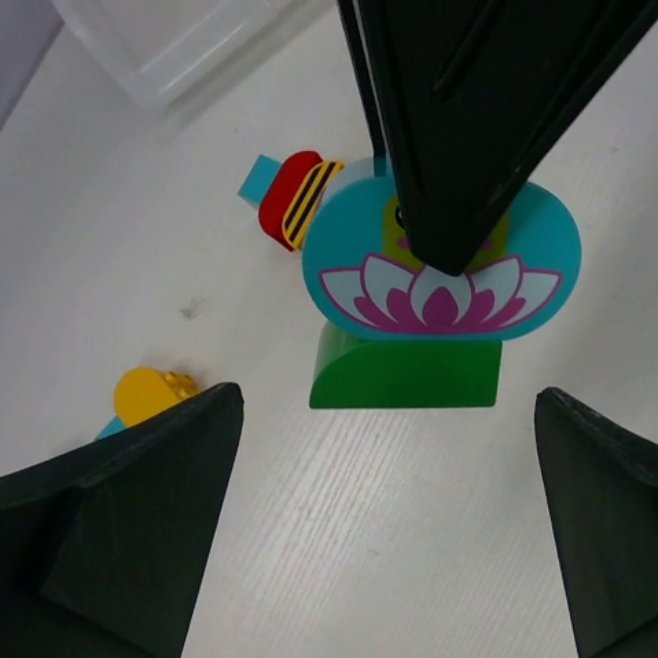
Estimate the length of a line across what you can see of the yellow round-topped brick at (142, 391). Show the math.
True span ≈ 4.6 cm
Opposite edges: (114, 406), (181, 373)
Span in pixels = √((181 - 114)² + (406 - 373)²) = 75 px
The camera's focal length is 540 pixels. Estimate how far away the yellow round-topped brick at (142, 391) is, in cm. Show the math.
Distance from the camera = focal length · true span / span in pixels = 540 · 4.6 / 75 = 33.1 cm
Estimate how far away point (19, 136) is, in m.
0.450
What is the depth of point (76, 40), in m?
0.456
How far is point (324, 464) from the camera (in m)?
0.339
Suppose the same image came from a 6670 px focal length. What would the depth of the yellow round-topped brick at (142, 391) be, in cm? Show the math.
Distance from the camera = focal length · true span / span in pixels = 6670 · 4.6 / 75 = 409.1 cm
